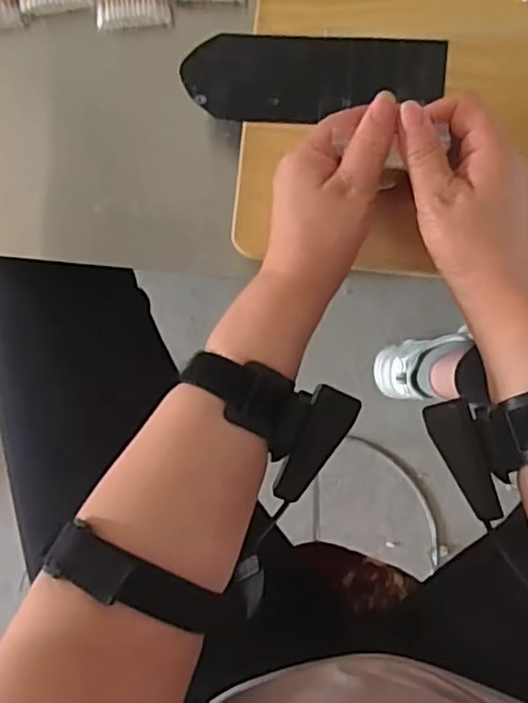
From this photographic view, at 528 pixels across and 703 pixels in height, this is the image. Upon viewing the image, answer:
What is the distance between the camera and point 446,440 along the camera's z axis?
0.370 metres

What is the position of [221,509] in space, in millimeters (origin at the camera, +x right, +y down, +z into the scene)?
(-21, 80, 331)

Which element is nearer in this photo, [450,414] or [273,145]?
[450,414]

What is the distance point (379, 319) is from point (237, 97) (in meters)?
0.540

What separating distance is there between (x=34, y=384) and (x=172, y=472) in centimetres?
22.9

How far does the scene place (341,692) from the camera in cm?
36.8

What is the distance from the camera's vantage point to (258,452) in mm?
346

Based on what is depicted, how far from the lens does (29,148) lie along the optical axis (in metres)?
0.500

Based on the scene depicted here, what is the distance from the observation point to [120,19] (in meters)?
0.479

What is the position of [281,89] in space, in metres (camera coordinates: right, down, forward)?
(0.013, -0.182, 0.436)

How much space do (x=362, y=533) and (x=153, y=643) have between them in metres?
0.692

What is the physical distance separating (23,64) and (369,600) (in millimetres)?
514

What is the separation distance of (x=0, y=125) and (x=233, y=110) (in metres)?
0.198

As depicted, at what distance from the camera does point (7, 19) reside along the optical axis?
1.622 ft

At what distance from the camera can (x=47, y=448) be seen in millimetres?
494

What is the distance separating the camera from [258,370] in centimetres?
34.1

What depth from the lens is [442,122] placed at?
0.364 meters

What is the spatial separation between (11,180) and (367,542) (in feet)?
2.303

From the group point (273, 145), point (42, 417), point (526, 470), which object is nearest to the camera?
point (526, 470)

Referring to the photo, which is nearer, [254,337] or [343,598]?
[254,337]

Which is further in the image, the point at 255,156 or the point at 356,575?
the point at 356,575

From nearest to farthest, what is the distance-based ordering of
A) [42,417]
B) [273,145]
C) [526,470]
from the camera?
[526,470] < [273,145] < [42,417]

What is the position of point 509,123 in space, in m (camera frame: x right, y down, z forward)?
(0.170, -0.157, 0.426)
